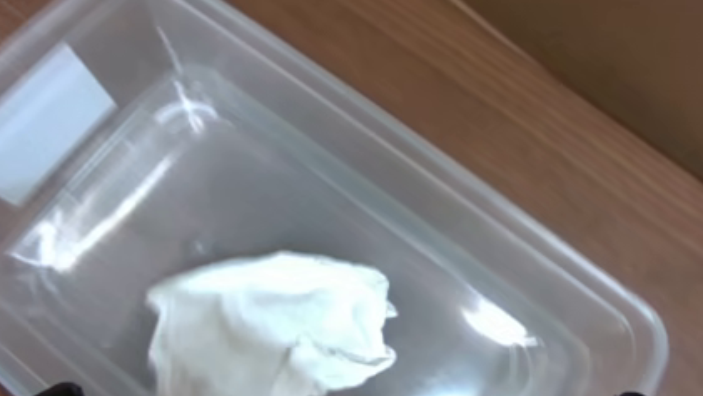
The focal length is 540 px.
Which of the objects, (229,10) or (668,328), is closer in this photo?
(229,10)

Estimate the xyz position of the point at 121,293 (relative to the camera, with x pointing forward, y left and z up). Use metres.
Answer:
(0.323, 0.139, -0.057)

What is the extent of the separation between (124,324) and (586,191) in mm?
306

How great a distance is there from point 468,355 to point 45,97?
274 mm

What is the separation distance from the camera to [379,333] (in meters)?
0.316

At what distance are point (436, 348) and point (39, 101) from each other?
0.257m

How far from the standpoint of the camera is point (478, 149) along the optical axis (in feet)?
1.208

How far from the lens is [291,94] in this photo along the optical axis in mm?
300

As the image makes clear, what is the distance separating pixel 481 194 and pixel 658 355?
0.100 metres

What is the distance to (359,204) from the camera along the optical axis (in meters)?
0.349

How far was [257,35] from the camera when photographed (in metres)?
0.263

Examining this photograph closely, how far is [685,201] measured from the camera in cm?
36.4

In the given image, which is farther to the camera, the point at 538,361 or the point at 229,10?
the point at 538,361

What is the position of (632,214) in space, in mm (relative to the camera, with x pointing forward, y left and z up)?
(359, -186, -11)

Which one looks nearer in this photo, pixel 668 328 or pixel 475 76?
pixel 668 328

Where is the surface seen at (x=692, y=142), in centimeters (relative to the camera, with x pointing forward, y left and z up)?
(34.8, -21.9, 3.5)

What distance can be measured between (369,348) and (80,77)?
21.8cm

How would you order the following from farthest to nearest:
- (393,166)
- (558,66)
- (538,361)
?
1. (558,66)
2. (538,361)
3. (393,166)

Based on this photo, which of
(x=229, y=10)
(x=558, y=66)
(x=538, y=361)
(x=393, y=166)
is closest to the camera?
(x=229, y=10)

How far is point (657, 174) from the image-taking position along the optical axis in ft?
1.210

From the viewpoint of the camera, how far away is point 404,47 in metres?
0.390

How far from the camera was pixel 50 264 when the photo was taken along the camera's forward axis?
0.326m

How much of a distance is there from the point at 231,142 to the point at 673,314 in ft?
1.000
